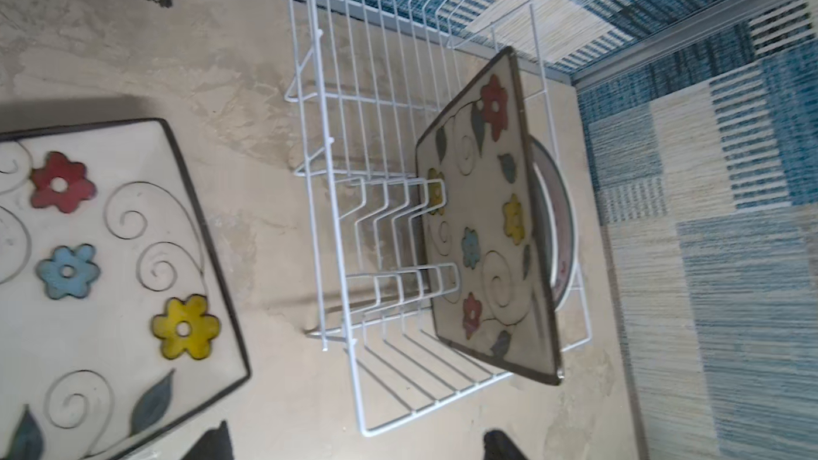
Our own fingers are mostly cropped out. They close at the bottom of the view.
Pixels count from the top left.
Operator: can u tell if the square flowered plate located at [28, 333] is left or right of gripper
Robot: left
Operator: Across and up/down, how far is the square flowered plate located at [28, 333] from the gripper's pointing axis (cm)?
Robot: left: 20.5 / down: 7.6
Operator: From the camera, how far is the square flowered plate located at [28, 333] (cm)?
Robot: 24.4
